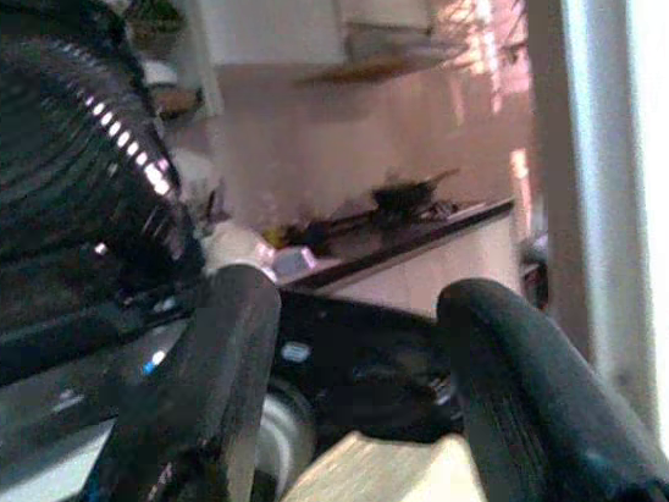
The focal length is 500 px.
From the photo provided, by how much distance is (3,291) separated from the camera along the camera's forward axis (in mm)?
473

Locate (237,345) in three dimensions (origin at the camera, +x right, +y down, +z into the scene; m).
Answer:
(-0.014, 0.014, 0.072)

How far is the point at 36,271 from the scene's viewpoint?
49.0cm

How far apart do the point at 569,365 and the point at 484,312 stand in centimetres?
1.8

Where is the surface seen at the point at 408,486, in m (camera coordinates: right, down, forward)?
(0.041, 0.133, 0.282)

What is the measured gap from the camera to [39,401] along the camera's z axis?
489 millimetres

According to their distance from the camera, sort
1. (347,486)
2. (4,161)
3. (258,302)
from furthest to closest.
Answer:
(4,161) > (347,486) > (258,302)

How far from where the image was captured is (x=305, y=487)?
321 millimetres

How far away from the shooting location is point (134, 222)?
1.777ft

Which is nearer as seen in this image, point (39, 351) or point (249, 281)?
point (249, 281)

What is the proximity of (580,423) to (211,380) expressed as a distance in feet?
0.151

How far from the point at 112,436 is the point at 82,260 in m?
0.515

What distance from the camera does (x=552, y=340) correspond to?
73 millimetres

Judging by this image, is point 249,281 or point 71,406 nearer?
point 249,281

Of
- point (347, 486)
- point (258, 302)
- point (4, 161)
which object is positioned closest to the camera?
point (258, 302)

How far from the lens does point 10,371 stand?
1.551 ft

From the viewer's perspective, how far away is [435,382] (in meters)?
0.392

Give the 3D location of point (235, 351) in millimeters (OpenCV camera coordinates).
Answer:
(-14, 14, 71)

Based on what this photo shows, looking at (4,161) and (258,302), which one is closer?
(258,302)

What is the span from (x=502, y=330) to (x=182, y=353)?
48mm

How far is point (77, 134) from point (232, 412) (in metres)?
0.513

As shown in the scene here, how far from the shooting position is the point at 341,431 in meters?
0.416
